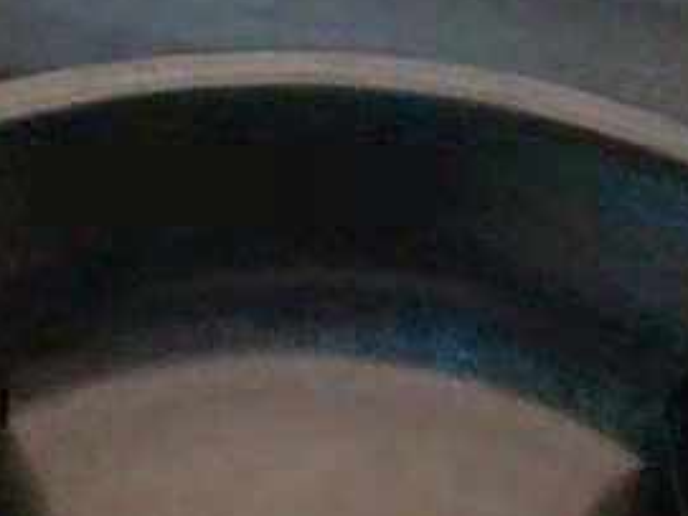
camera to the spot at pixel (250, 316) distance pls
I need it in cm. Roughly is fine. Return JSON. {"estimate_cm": 11}
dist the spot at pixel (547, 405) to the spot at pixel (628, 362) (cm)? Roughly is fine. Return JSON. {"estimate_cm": 1}
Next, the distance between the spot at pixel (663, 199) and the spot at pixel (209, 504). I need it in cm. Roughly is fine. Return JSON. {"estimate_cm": 5}
